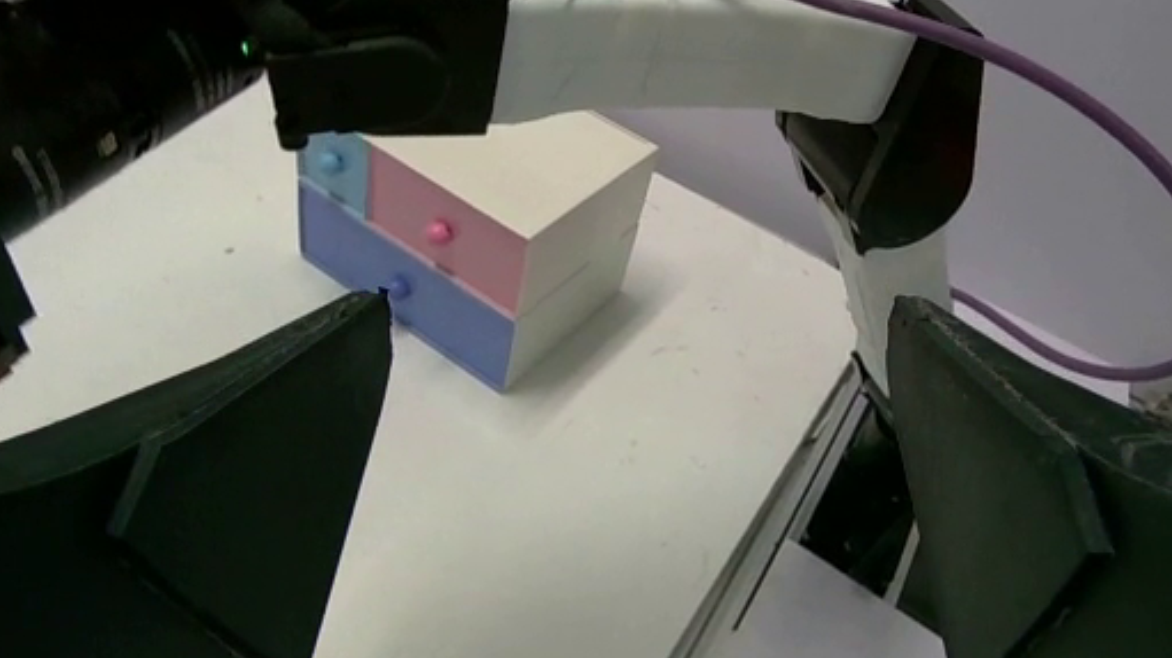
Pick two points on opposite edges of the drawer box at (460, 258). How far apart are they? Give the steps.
Real size ≈ 26.2 cm
Edge pixels: (322, 270), (633, 245)
Apparent size = √((633 - 322)² + (270 - 245)²) = 312 px
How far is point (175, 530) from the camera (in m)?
0.087
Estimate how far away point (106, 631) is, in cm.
7.7
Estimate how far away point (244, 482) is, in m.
0.101
